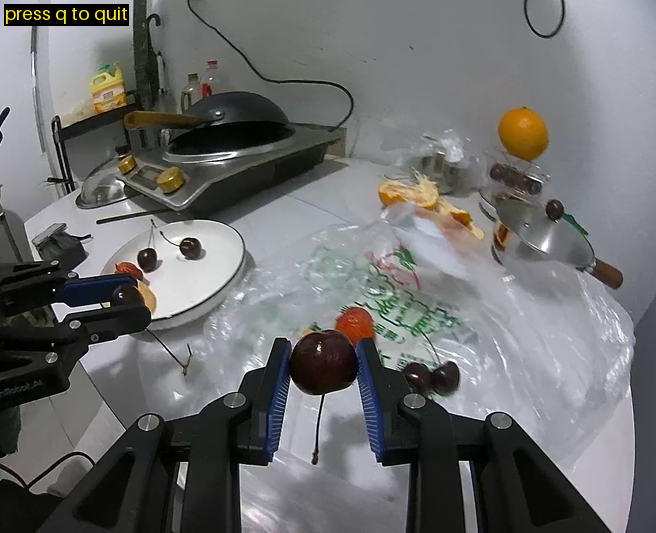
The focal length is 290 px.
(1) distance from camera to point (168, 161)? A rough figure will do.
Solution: approximately 0.44 m
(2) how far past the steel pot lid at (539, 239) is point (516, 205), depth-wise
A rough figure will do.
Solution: approximately 0.05 m
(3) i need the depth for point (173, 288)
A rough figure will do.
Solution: approximately 0.29 m
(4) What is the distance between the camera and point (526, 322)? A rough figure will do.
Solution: approximately 0.27 m
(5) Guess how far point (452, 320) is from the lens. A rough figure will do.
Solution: approximately 0.26 m
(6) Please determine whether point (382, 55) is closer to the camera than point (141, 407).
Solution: no
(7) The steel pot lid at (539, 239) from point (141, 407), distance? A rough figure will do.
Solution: approximately 0.47 m
